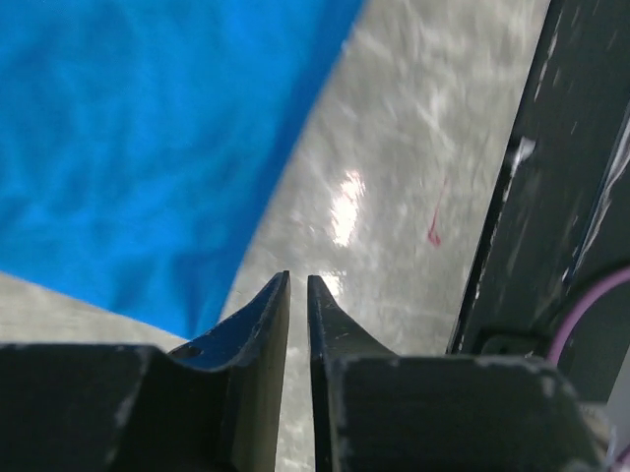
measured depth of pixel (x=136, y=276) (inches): 8.6
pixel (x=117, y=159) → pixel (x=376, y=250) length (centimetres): 15.3
